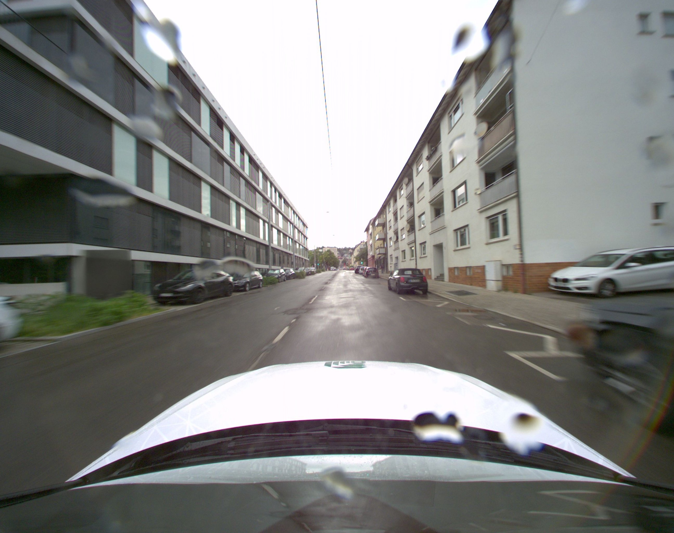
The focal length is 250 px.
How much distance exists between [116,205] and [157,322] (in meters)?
10.1

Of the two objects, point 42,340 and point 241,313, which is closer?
point 42,340

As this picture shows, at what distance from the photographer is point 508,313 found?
24.7 ft

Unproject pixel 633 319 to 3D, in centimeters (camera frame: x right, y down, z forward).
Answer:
(290, 53, 250)

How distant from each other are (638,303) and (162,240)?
2061cm

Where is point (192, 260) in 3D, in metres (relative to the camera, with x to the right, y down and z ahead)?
(-11.43, -0.36, 19.32)

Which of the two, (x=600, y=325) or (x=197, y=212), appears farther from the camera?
(x=197, y=212)

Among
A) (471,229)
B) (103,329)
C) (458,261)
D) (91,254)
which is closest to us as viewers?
(103,329)

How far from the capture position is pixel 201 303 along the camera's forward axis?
37.9 feet

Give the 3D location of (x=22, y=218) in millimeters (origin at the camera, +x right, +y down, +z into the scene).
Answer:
(-14122, -2014, 11148)

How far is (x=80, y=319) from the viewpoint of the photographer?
657cm

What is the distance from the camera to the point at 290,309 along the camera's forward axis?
907 cm

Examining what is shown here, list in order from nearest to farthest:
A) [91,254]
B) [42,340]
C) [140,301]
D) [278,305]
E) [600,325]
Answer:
1. [600,325]
2. [42,340]
3. [140,301]
4. [278,305]
5. [91,254]

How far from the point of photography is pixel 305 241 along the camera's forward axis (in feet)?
260

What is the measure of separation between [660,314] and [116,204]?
19.0 m

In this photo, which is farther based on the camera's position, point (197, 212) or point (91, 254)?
point (197, 212)

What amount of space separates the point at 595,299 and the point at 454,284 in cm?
1361

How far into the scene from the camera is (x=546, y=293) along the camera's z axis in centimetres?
986

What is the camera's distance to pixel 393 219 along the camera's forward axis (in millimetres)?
38020

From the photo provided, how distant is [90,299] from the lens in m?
8.10

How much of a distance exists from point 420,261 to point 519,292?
14.5 m

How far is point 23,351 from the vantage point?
16.6 feet

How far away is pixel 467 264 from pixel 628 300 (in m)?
14.0
